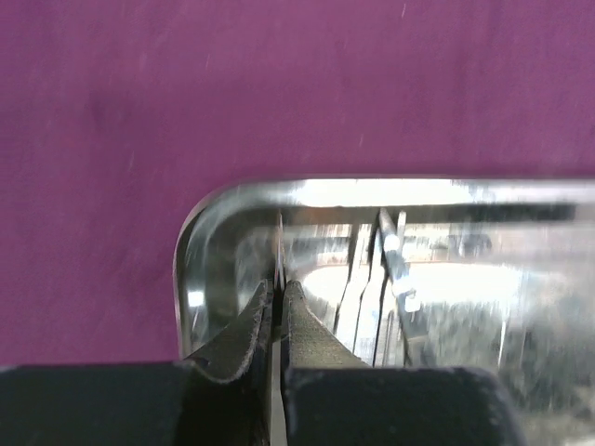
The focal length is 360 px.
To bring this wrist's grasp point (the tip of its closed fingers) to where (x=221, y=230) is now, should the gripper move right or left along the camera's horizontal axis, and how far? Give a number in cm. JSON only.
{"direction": "left", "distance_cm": 2.5}

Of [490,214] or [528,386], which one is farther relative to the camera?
[528,386]

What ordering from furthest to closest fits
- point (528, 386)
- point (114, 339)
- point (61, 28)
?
point (528, 386)
point (114, 339)
point (61, 28)

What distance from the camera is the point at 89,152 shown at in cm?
13.8

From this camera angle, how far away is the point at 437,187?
154 mm

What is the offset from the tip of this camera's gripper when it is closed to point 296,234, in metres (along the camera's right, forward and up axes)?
(0.005, 0.005, 0.021)

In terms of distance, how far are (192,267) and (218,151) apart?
4.8 centimetres

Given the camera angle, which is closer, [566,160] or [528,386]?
[566,160]

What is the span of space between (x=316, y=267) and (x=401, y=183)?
0.051 meters

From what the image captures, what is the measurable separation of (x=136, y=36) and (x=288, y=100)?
0.198 feet

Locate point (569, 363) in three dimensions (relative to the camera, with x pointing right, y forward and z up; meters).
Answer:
(0.136, 0.183, -0.071)

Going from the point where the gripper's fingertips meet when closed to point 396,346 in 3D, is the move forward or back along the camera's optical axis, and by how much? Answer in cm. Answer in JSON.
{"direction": "forward", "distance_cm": 2.1}

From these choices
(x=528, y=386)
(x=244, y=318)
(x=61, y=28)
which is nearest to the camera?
(x=244, y=318)

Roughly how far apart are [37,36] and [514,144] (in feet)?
0.631

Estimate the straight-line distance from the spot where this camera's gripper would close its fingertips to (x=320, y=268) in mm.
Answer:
19

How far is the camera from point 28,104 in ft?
0.435

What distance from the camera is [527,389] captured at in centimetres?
18.4

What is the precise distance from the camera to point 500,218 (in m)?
0.162

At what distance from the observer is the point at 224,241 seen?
149 mm

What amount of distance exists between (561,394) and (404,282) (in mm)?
111

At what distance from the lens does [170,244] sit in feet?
0.488

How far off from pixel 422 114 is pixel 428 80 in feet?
0.045

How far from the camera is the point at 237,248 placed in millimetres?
151

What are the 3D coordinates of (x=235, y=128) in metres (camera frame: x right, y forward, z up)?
(-0.027, 0.143, 0.038)

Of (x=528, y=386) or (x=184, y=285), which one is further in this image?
(x=528, y=386)

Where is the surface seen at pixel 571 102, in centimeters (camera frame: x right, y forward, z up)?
(11.6, 15.6, 5.4)

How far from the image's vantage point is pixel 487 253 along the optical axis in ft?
0.541
